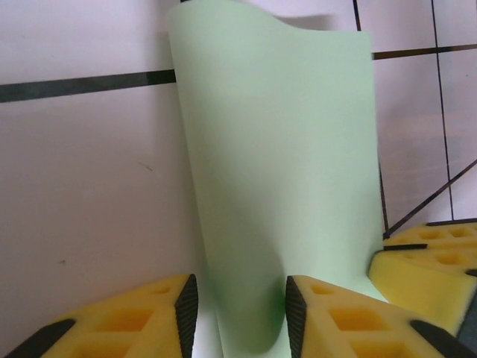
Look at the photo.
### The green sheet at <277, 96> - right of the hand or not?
Yes.

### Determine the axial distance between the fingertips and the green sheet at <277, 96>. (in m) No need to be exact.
0.04 m.

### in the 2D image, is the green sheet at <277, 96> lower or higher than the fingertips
Higher.

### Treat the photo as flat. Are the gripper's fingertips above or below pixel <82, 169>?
Below.

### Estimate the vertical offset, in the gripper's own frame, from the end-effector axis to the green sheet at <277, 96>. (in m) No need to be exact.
Up 0.05 m.

